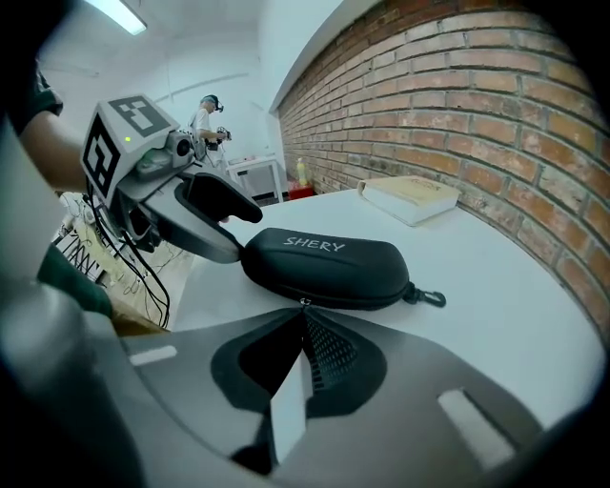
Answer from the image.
Which object has the greater depth, the surface at 375,129 or the black clip? Return JSON.
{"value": "surface at 375,129"}
In this picture, how far from the camera is the tan hardcover book? Measure in cm. Return JSON.
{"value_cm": 21.8}
